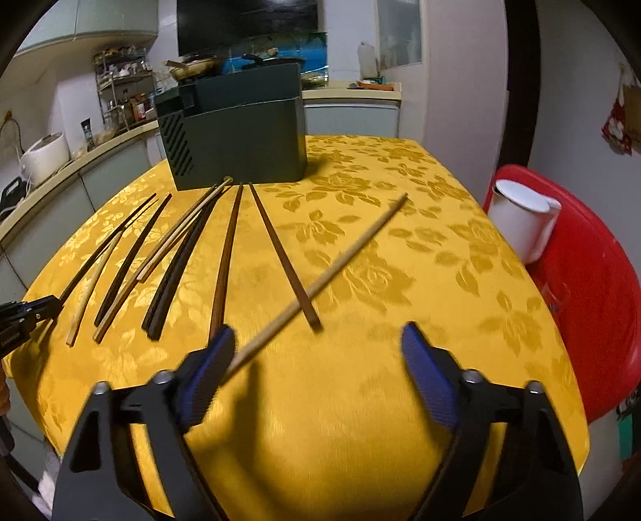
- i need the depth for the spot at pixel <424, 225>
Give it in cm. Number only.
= 22.9
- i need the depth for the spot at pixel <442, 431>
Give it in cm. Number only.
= 9.3
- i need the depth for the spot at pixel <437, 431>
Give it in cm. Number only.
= 9.3
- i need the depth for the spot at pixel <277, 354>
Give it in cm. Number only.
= 13.5
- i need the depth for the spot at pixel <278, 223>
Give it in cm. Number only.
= 23.9
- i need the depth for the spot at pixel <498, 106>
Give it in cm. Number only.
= 53.0
